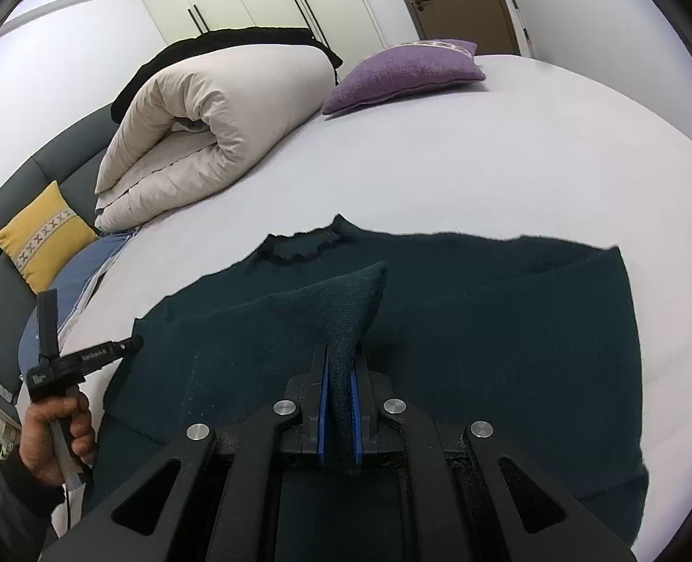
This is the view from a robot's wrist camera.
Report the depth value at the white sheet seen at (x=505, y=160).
Close to 24.9 centimeters.
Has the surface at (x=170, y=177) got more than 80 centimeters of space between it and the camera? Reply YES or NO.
NO
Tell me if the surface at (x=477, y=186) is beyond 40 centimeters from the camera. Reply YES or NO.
NO
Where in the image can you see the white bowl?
I don't see a white bowl.
